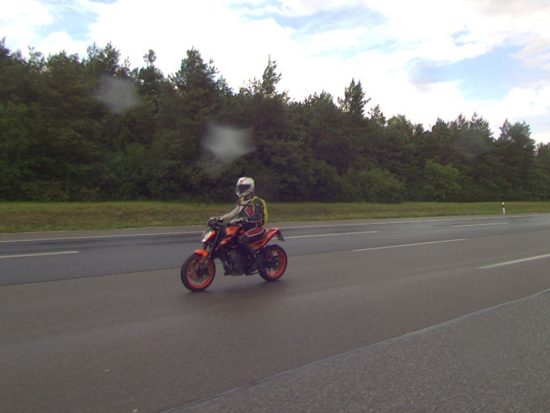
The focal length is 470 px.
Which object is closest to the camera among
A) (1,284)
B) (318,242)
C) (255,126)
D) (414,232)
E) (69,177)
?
(1,284)

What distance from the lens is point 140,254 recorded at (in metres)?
11.2

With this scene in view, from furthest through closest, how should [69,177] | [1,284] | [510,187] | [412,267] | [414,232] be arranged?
[510,187]
[69,177]
[414,232]
[412,267]
[1,284]

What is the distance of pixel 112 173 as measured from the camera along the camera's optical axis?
1150 inches

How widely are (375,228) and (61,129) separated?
18.6 metres

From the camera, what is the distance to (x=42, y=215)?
22.4m

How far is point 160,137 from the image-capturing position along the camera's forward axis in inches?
1274

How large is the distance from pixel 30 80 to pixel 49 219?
37.1ft

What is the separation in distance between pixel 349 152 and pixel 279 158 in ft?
44.4

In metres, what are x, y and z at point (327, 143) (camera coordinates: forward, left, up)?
(46.73, -5.22, 6.06)

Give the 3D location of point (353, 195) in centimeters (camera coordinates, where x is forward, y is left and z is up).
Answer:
(4224, -705, 99)

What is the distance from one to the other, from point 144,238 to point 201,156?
17931 mm

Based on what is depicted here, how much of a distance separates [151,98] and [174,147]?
34.5ft

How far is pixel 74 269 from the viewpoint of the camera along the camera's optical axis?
357 inches

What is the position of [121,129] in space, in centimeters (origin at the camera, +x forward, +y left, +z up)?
(3500, 1140, 555)

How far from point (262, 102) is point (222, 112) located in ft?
19.9

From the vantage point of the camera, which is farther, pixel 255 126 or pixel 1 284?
pixel 255 126

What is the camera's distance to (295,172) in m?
36.5

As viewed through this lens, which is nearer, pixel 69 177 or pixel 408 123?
pixel 69 177

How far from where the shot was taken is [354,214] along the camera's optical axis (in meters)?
30.0

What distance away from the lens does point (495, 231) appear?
19.4 metres

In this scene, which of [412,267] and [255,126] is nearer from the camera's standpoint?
[412,267]

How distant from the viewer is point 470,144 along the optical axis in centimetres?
6144
